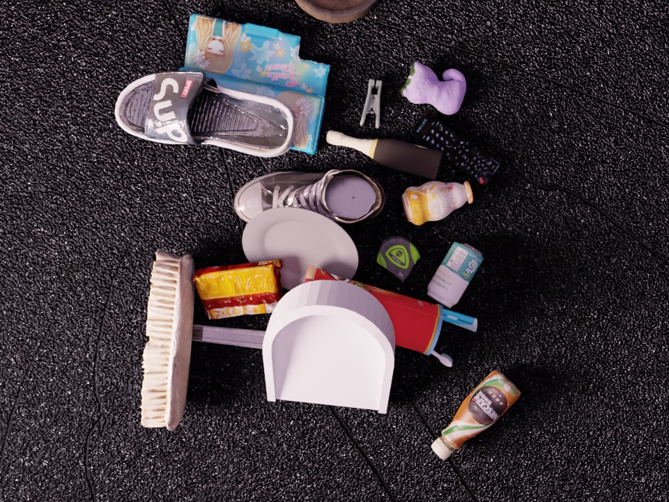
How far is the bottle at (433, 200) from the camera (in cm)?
101.4
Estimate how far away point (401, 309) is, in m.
0.93
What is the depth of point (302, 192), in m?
0.92
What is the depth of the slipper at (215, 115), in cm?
94.6
